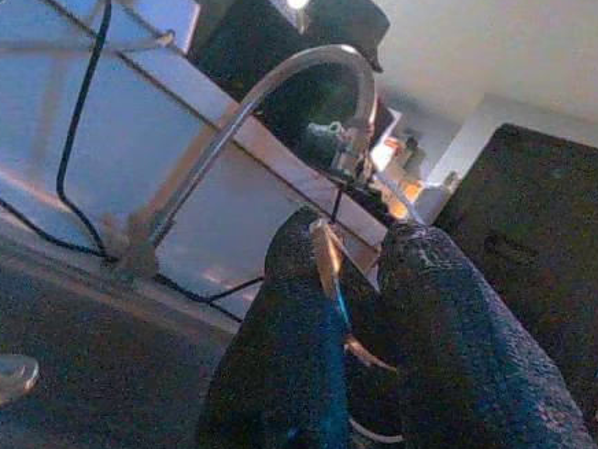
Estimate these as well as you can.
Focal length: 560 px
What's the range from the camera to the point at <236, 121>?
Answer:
Looking through the camera, the point at <236, 121> is about 569 millimetres away.
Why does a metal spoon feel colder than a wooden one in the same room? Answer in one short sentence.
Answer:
Metal conducts heat away from your hand faster than wood does.
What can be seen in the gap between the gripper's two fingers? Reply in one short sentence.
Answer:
There is a thin strip with orange and blue tones, though it's unclear whether it is being held.
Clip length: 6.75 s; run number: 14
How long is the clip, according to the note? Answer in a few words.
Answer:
6.75 s
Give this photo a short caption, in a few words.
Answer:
Tilted view of a cluttered workspace with cables
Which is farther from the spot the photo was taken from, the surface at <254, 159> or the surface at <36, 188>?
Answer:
Between the surface at <254, 159> and the surface at <36, 188>, the object deeper in the scene is the surface at <254, 159>.
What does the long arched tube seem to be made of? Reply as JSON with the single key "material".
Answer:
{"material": "metal"}
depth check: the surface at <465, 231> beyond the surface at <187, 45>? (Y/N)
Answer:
Y
